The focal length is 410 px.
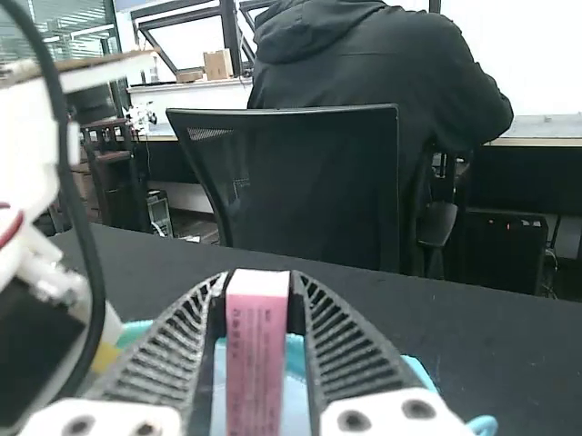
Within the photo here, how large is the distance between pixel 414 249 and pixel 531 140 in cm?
70.7

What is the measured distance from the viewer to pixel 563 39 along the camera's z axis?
153.3 cm

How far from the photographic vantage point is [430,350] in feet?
1.077

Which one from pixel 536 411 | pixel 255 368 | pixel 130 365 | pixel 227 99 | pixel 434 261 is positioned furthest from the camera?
pixel 227 99

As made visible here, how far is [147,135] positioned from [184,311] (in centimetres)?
220.9

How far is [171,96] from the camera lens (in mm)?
2580

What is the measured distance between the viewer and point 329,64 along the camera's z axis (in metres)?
0.749

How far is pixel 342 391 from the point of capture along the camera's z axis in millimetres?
84

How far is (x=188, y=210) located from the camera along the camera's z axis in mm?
2323

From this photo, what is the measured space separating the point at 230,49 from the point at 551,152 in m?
1.802

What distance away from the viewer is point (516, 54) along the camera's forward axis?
162.0cm

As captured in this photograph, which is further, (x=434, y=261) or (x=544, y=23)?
(x=544, y=23)

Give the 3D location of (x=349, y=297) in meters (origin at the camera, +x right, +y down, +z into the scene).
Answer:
(0.049, 0.079, 0.409)

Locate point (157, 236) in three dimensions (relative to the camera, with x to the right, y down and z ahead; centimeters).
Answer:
(-20.9, 2.7, 59.9)

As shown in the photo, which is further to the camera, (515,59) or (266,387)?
(515,59)

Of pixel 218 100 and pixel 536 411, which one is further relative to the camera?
pixel 218 100

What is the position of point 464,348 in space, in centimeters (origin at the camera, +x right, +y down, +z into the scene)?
(13.0, 10.4, 32.8)

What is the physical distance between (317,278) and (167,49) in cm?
262.1

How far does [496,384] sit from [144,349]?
276 millimetres

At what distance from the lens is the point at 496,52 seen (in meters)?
1.649

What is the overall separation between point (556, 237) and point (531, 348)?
4.994 feet

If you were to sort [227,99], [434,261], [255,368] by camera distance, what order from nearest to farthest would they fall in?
[255,368] → [434,261] → [227,99]

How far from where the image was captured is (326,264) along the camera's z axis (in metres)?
0.482
